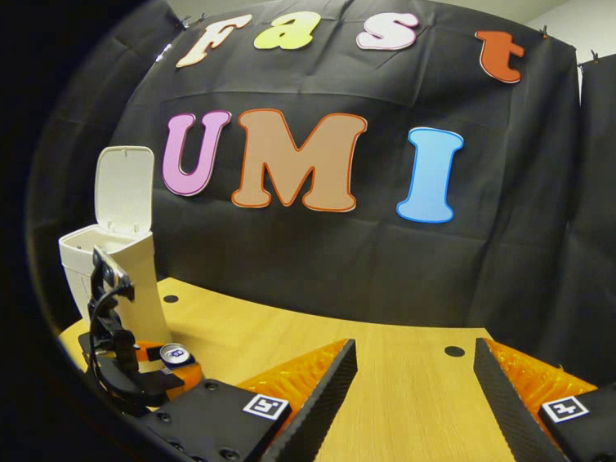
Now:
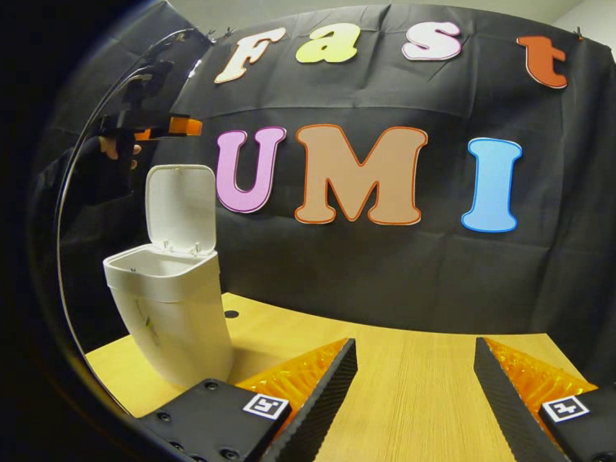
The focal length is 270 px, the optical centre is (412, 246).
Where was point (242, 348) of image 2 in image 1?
[178, 332]
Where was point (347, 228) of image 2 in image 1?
[282, 214]
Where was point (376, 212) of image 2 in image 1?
[310, 198]
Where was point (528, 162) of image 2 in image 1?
[469, 153]
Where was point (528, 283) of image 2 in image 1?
[464, 275]
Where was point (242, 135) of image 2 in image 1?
[190, 118]
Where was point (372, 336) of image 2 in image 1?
[307, 325]
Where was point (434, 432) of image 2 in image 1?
[359, 424]
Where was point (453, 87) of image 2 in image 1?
[400, 76]
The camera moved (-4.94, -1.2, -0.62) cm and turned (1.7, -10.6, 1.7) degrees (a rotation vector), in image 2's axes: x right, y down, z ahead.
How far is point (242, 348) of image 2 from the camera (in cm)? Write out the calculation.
Match in image 1: (178, 332)
Lens distortion: too large to triangulate
Estimated depth ≈ 50.6 cm
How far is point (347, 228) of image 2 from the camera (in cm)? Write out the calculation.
Match in image 1: (282, 214)
Lens distortion: too large to triangulate
Estimated depth ≈ 72.9 cm
